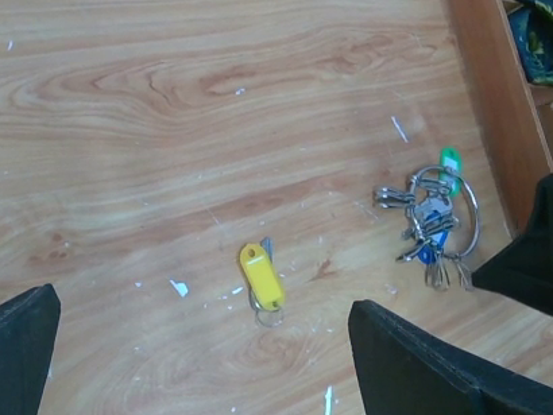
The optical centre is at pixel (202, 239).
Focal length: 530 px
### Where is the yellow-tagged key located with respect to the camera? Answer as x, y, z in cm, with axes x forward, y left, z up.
(37.0, -4.2, -2.5)

